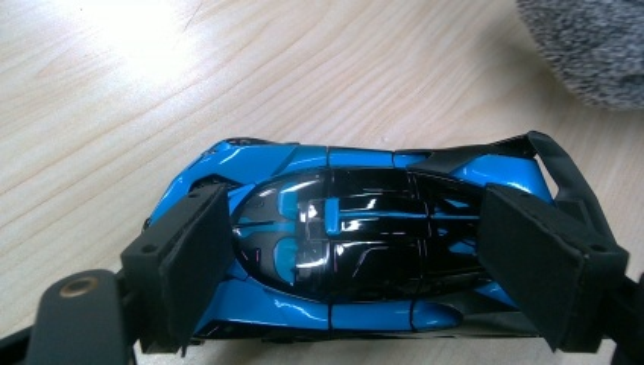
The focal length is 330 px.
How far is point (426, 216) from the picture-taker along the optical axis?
9.9cm

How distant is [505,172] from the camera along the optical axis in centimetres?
11.1

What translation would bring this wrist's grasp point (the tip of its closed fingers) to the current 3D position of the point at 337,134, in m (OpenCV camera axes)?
(-0.002, -0.030, 0.040)

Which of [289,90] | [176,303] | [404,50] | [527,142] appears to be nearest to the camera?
[176,303]

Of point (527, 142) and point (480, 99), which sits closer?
point (527, 142)

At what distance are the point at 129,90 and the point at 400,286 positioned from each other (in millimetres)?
149

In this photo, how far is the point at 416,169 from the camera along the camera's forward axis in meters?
0.112

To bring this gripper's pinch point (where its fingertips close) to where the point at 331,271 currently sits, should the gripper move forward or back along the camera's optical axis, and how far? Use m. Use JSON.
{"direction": "back", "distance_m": 0.019}

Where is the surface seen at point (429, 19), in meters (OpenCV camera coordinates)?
(0.065, -0.099, 0.199)

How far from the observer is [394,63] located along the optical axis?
0.178 metres

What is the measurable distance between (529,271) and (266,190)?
0.077 meters

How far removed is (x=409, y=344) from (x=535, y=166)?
0.076 m

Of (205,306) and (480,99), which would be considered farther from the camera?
(480,99)

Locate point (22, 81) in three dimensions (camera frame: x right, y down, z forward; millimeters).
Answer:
(-140, -47, 153)

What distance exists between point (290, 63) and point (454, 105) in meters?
0.087

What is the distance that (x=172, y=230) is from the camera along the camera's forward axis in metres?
0.068

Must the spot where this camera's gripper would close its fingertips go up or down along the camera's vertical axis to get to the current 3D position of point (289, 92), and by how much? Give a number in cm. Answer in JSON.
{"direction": "up", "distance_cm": 5.2}

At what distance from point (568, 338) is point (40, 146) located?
0.615 ft

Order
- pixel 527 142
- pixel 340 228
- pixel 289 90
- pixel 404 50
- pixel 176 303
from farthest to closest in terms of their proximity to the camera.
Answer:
pixel 404 50 > pixel 289 90 > pixel 527 142 > pixel 340 228 > pixel 176 303

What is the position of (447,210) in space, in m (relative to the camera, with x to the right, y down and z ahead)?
(0.035, 0.008, 0.093)

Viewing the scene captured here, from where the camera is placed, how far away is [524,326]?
85 mm

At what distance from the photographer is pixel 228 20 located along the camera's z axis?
0.603ft

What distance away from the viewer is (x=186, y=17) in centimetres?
18.2

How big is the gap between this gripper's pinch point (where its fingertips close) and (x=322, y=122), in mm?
57

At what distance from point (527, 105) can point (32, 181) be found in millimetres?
232

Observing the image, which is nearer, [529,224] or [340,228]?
[529,224]

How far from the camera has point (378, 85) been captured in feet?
0.557
